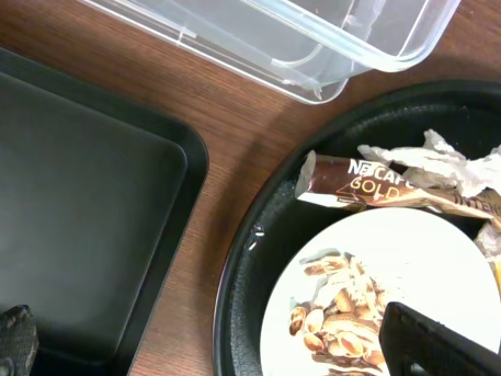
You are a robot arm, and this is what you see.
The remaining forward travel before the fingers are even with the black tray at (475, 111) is 21cm.
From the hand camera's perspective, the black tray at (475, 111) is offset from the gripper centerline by 1cm up.
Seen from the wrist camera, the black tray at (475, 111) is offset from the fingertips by 21cm to the right.
